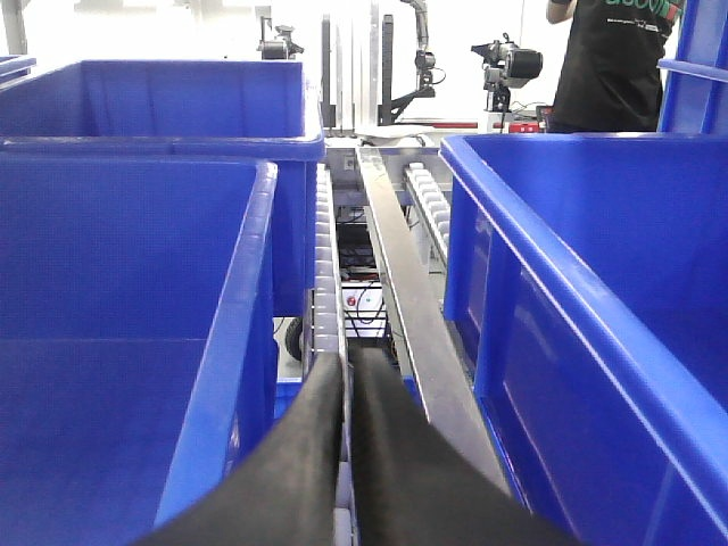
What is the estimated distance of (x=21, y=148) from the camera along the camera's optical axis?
41.7 centimetres

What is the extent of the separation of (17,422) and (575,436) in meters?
0.359

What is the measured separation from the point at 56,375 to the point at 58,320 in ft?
0.172

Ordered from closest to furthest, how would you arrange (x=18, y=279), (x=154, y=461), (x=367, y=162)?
(x=154, y=461) < (x=18, y=279) < (x=367, y=162)

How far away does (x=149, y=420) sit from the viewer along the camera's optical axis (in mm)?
393

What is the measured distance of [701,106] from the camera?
34.74 inches

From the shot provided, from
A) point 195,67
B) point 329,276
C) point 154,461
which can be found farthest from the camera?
point 195,67

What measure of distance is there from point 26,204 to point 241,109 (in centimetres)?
49.3

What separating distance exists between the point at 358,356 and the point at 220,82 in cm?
82.2

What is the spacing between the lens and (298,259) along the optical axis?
496mm

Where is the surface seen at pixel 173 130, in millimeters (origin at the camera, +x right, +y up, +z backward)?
(-276, 187, -877)

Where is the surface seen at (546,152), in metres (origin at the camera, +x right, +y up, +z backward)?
(0.163, 0.081, -0.468)

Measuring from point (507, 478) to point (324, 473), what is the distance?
301 millimetres

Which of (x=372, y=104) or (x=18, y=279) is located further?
(x=372, y=104)

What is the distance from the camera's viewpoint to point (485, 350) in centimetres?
39.2

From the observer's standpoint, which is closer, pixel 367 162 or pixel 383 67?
pixel 367 162

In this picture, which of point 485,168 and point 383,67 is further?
point 383,67

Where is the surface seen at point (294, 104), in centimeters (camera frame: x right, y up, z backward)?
(-8.9, 23.1, -88.6)

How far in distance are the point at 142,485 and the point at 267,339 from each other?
0.120m

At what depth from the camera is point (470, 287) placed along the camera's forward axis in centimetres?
44.9

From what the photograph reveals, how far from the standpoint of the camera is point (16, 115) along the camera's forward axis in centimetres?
63.9

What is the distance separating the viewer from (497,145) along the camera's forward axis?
462 mm

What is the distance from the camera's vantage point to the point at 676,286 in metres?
0.534
